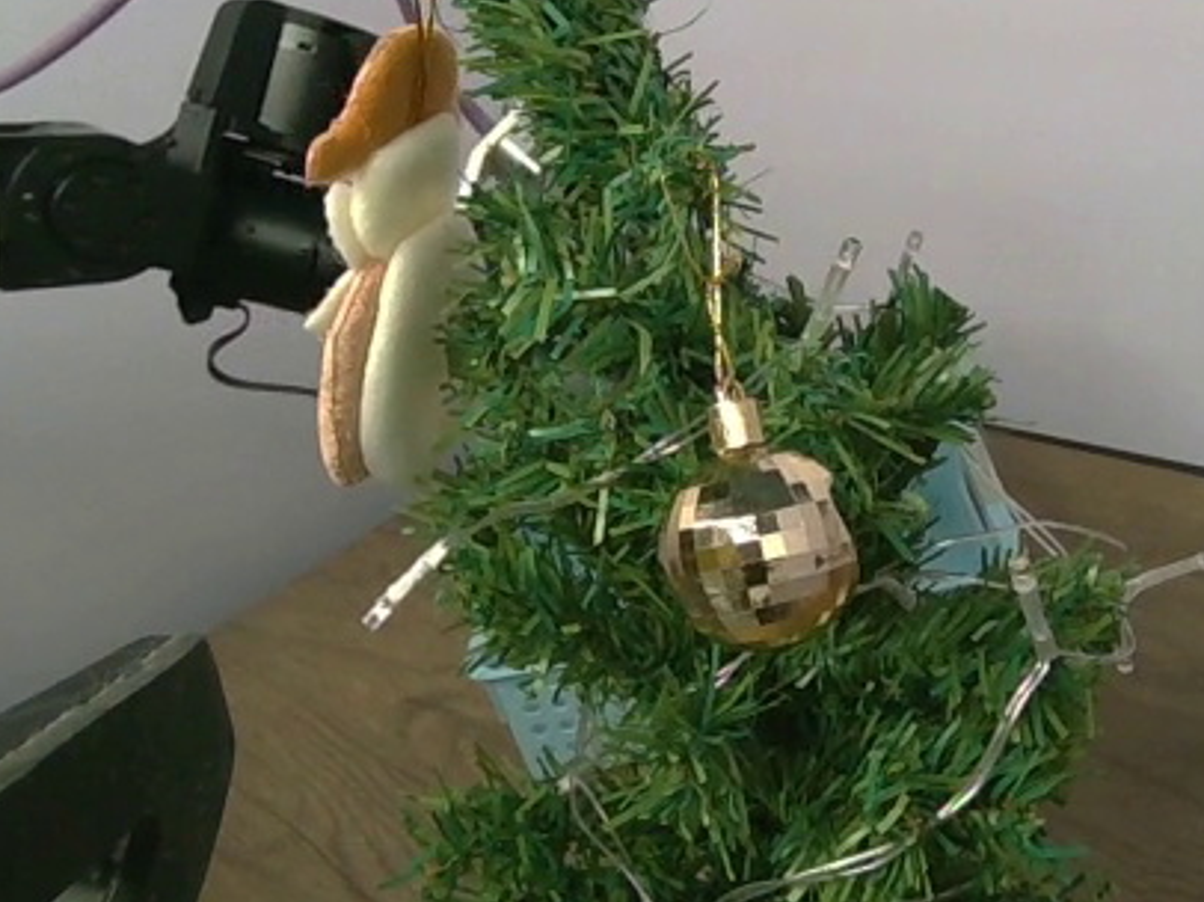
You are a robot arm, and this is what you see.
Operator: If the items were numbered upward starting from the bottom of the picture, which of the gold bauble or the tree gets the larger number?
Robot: the gold bauble
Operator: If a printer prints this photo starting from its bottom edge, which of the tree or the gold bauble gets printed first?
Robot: the tree
